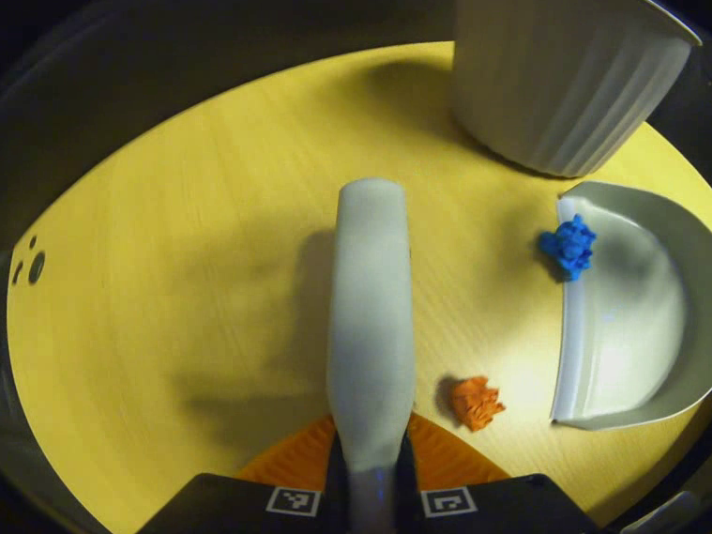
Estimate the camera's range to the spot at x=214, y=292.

199 millimetres.

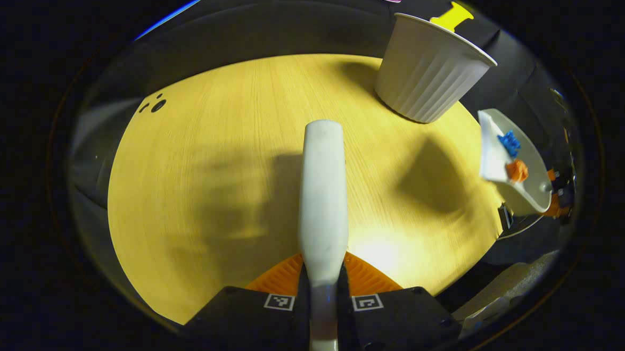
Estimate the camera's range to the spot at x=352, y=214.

177 millimetres.

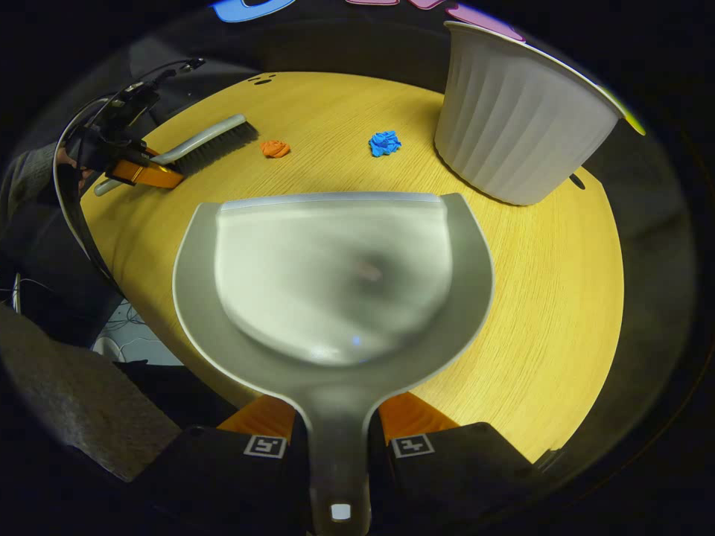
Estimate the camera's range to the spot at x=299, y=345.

144 millimetres.

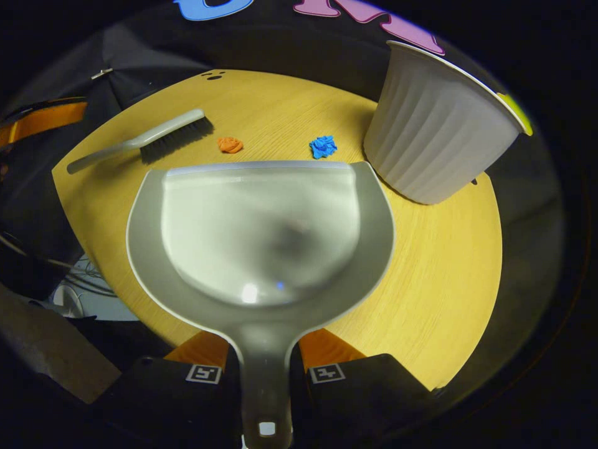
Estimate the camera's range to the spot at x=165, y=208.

148 millimetres.

